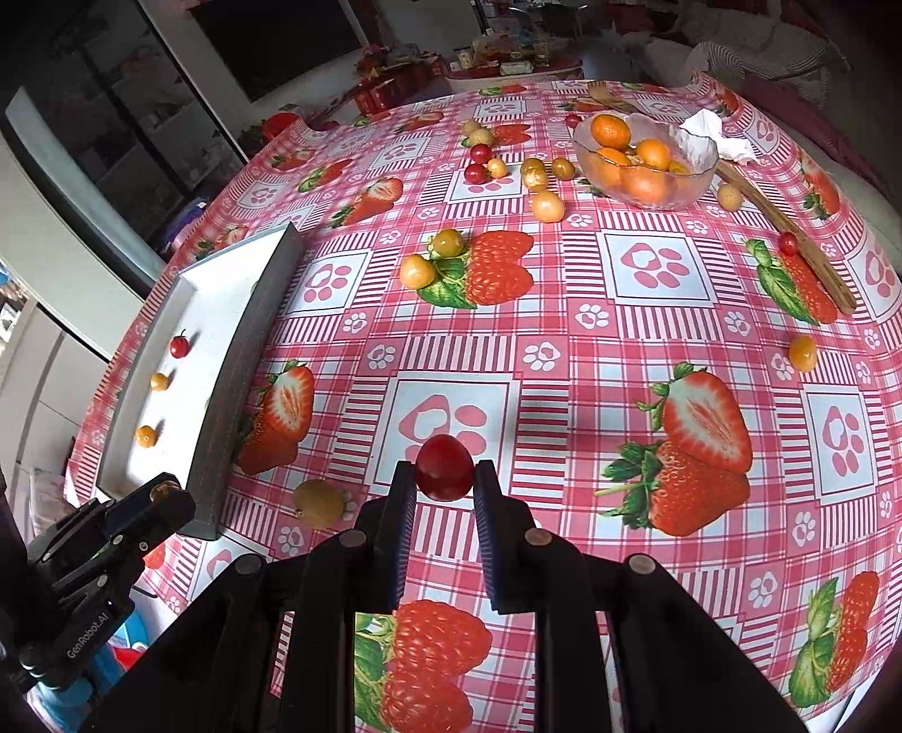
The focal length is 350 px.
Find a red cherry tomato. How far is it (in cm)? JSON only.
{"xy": [443, 469], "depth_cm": 10.9}
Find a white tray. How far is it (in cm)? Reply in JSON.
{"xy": [226, 299], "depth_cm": 31.7}
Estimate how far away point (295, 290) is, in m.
0.286
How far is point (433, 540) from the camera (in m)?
0.153
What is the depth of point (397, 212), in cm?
29.6
